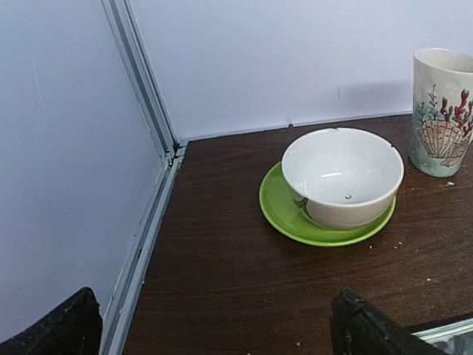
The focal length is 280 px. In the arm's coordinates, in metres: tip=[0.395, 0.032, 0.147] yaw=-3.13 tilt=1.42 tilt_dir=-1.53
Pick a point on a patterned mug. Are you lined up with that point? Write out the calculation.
Patterned mug: at (442, 123)
Going straight down, the gripper lands: below the picture
Error right in the picture ≈ 0.239 m
Error up in the picture ≈ 0.170 m
Picture right, in the arm's axes = (cos(yaw), sin(yaw)) = (cos(-3.13), sin(-3.13)) = (-1.000, -0.012)
Picture up, in the arm's axes = (-sin(yaw), cos(yaw)) = (0.012, -1.000)
Move = error right × picture right + error up × picture up = 0.239 × (-1.000, -0.012) + 0.170 × (0.012, -1.000) = (-0.237, -0.173) m
Target = tip + move = (0.395, 0.032) + (-0.237, -0.173) = (0.158, -0.141) m
Distance to move = √((-0.237)² + (-0.173)²) = 0.293 m
Lined up (within 0.02 m)? 0.293 ≥ 0.02, so no
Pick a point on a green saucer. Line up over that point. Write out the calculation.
Green saucer: at (284, 215)
Going straight down, the gripper lands: below the picture
Error right in the picture ≈ 0.046 m
Error up in the picture ≈ 0.157 m
Picture right, in the arm's axes = (cos(yaw), sin(yaw)) = (cos(-3.13), sin(-3.13)) = (-1.000, -0.012)
Picture up, in the arm's axes = (-sin(yaw), cos(yaw)) = (0.012, -1.000)
Move = error right × picture right + error up × picture up = 0.046 × (-1.000, -0.012) + 0.157 × (0.012, -1.000) = (-0.044, -0.158) m
Target = tip + move = (0.395, 0.032) + (-0.044, -0.158) = (0.351, -0.126) m
Distance to move = √((-0.044)² + (-0.158)²) = 0.164 m
Already lined up (within 0.02 m)? 0.164 ≥ 0.02, so no
